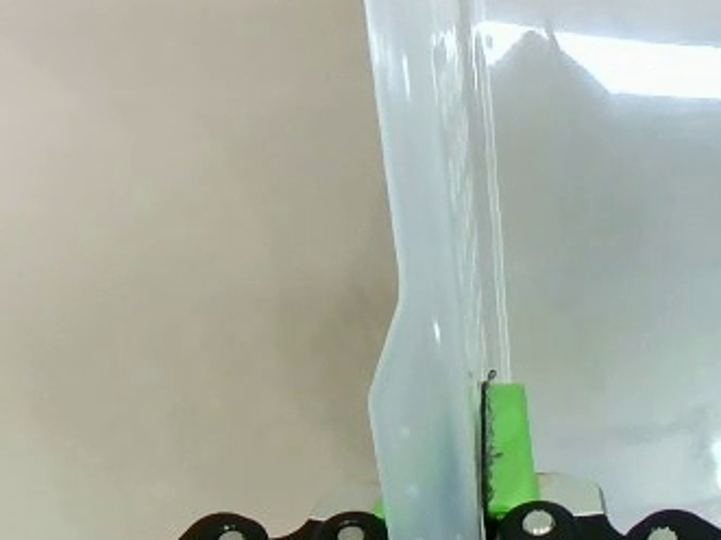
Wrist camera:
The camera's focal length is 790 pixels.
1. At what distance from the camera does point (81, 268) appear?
Close to 0.217 meters.
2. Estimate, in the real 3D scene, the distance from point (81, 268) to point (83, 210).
It comes to 0.018 meters.
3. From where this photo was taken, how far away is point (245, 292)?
Looks like 0.210 meters.
